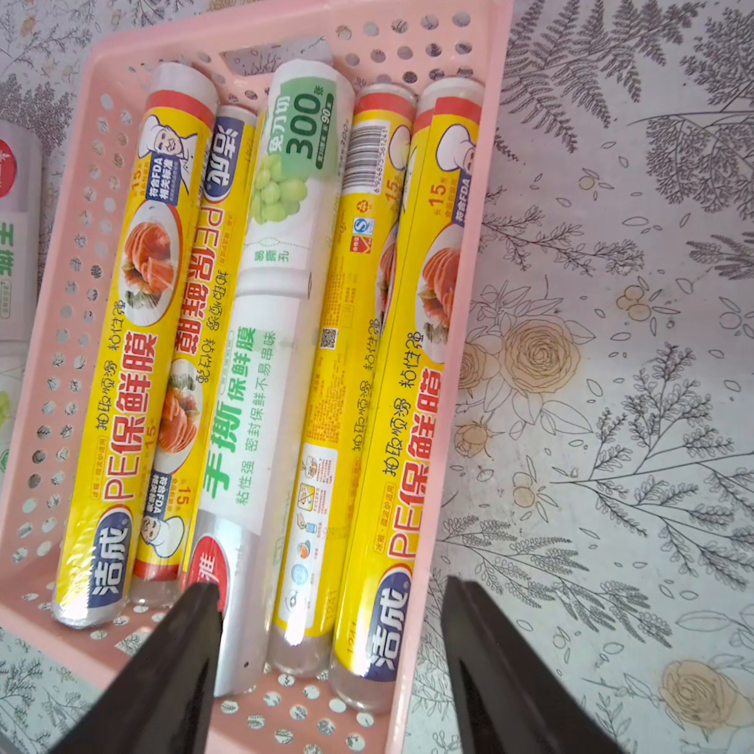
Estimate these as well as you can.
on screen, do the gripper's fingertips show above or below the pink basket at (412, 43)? below
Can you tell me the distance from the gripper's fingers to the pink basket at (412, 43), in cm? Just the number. 24.5
